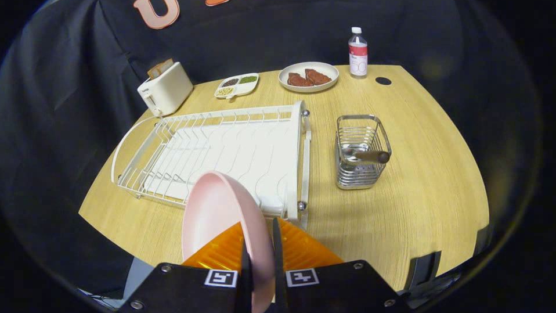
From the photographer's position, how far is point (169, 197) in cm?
35.9

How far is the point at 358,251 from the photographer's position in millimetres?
228

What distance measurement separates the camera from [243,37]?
0.584 m

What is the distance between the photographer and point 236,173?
0.365 meters

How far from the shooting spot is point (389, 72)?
19.69 inches

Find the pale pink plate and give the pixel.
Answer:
(217, 216)

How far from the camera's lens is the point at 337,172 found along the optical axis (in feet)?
0.924

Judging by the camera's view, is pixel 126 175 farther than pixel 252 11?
No

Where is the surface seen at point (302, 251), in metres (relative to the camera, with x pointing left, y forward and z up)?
(-0.015, 0.098, -0.063)

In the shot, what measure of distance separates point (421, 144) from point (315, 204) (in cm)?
25.6

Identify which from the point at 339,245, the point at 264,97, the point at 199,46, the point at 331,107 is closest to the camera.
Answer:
the point at 339,245

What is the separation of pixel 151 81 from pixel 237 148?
427mm

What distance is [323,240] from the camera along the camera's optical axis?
25.4 centimetres

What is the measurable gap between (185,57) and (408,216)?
99.9cm

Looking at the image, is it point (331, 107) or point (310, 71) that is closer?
point (331, 107)

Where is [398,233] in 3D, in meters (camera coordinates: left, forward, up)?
(-0.186, 0.224, -0.138)

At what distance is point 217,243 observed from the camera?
0.342ft

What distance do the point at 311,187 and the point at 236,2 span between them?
2.406 feet
